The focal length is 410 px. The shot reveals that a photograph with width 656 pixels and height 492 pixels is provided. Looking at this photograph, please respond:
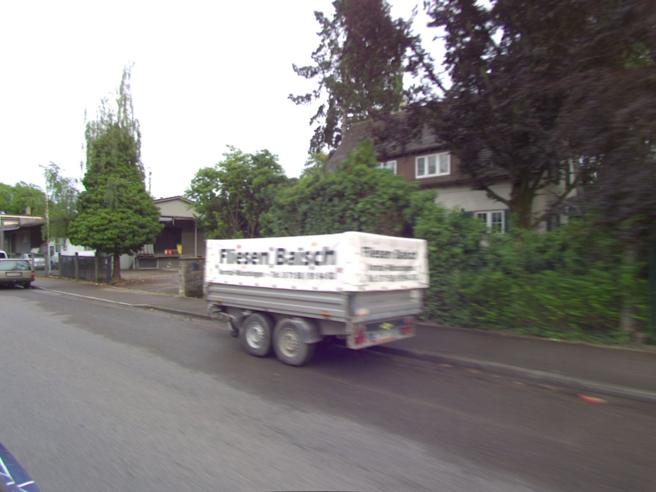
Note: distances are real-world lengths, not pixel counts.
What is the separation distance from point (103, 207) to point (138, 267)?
18523 mm

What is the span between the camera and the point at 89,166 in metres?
19.5

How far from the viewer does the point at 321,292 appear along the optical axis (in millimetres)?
5250

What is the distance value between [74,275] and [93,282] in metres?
2.72

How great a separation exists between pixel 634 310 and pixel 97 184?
21431 mm

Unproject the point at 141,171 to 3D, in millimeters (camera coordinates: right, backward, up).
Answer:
(-9608, -20792, 3708)

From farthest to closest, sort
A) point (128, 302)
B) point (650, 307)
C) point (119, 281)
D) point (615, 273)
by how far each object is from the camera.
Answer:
point (119, 281) > point (128, 302) > point (615, 273) > point (650, 307)

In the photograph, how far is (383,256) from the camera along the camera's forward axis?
5322 mm

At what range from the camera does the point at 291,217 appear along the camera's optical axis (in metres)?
11.1

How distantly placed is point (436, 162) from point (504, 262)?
428 inches

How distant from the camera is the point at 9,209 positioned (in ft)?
243

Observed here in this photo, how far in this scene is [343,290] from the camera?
499 cm

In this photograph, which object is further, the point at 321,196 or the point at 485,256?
the point at 321,196

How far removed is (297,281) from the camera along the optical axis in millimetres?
5511

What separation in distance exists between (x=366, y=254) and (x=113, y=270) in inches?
772

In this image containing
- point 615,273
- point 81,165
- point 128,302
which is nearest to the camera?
point 615,273

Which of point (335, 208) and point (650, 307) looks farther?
point (335, 208)

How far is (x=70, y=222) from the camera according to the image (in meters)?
19.2

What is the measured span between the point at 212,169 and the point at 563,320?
1219cm

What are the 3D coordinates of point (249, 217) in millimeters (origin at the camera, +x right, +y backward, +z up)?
(-2774, -14307, 975)

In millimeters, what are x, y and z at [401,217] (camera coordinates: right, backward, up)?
(1629, -9135, 617)

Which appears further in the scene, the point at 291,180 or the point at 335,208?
the point at 291,180

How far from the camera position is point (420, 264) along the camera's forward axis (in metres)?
6.01
